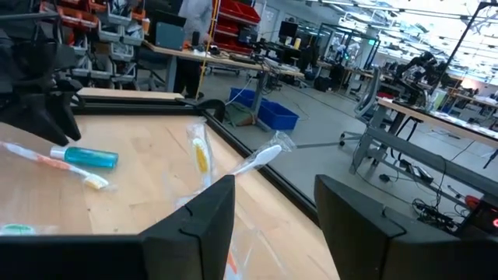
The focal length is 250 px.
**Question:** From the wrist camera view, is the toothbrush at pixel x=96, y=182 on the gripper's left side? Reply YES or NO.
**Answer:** YES

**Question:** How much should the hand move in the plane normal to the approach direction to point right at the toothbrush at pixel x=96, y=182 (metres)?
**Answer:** left 0.237, then down 0.129

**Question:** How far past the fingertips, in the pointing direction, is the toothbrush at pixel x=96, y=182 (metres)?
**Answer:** 0.225

